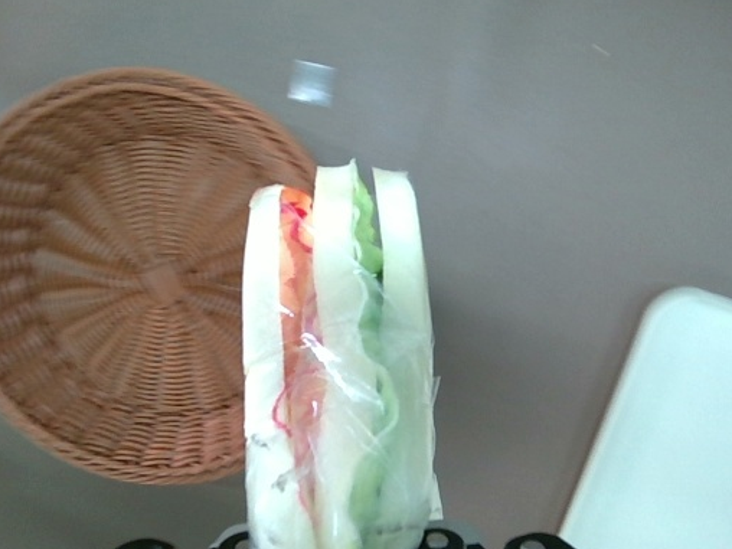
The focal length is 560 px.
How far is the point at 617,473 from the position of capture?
0.445 metres

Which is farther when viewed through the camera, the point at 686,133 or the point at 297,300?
the point at 686,133

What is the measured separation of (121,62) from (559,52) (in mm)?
329

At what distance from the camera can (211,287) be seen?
439 mm

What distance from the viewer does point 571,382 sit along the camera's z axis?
0.441 m

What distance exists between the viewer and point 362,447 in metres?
0.118

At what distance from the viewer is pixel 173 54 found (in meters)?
0.430

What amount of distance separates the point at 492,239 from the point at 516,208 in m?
0.031

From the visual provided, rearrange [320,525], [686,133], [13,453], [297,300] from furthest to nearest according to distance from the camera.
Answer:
1. [13,453]
2. [686,133]
3. [297,300]
4. [320,525]

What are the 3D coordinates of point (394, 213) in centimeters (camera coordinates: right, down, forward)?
(0.8, -1.7, 15.5)

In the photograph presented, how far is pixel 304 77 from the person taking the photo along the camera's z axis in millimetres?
426

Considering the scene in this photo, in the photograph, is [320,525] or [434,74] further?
[434,74]

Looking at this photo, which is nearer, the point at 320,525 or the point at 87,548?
the point at 320,525

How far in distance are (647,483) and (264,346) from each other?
434 millimetres

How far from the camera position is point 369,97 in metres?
0.425

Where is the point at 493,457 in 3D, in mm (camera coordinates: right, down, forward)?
(106, 151, 453)

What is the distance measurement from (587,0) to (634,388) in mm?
299

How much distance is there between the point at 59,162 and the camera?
1.388ft

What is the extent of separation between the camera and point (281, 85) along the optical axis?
42.8 centimetres

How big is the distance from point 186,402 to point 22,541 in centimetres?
20.6

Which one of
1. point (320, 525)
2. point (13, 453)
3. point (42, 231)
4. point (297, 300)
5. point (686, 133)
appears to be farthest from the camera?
point (13, 453)

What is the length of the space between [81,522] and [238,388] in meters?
0.194

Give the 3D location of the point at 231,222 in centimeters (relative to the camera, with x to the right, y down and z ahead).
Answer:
(-10.2, -3.9, 43.2)
